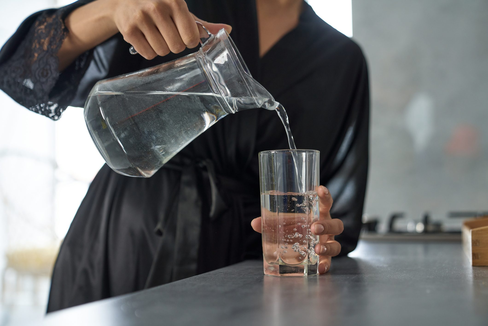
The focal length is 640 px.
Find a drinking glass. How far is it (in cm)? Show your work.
Location: (289, 211)
Edge pixels: (288, 149), (290, 274)
Span in the image = √((290 - 288)² + (274 - 149)²) = 125 px
True span ≈ 13.4 cm
Depth = focal length · true span / span in the image = 640 · 13.4 / 125 = 68.6 cm
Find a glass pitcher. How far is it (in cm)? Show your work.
Location: (169, 105)
Edge pixels: (94, 142), (247, 67)
Span in the image = √((247 - 94)² + (142 - 67)²) = 170 px
True span ≈ 20.1 cm
Depth = focal length · true span / span in the image = 640 · 20.1 / 170 = 75.7 cm
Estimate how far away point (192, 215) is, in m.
0.945
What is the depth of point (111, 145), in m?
0.768
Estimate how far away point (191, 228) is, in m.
0.937
